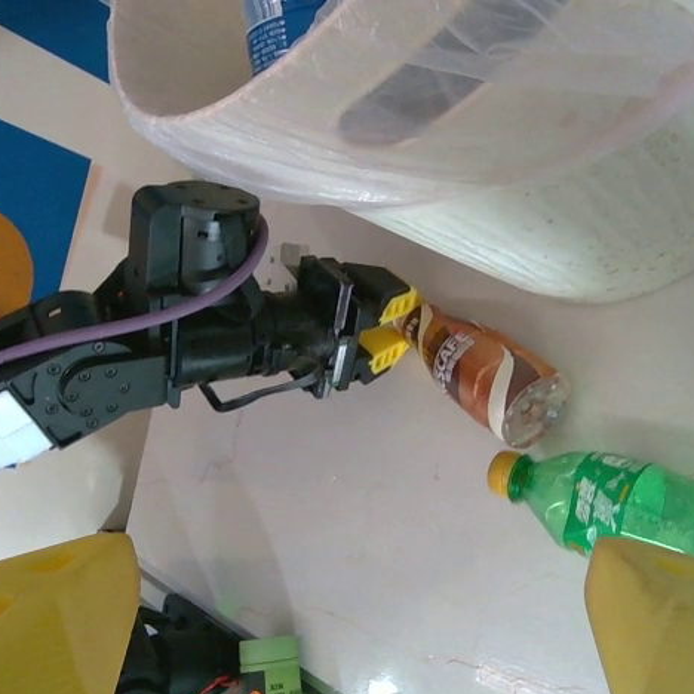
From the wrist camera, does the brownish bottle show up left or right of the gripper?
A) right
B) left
A) right
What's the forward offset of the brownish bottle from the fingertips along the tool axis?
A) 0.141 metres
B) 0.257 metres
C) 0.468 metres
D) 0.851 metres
B) 0.257 metres
